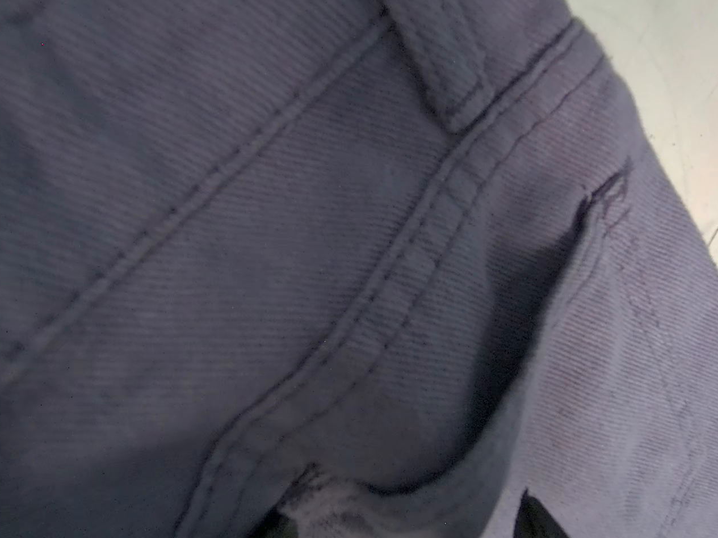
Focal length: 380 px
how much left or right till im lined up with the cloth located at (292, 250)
24mm left.
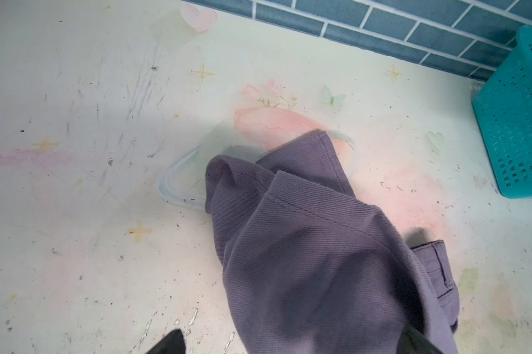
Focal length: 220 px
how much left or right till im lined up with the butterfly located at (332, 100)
60mm right.
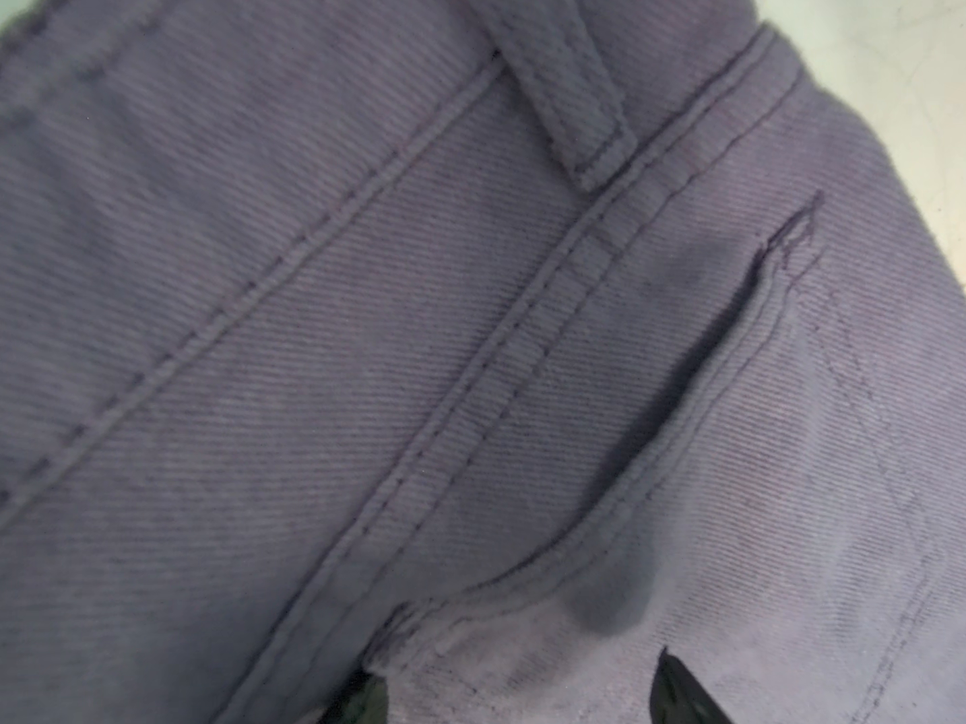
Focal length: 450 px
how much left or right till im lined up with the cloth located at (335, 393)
33mm left.
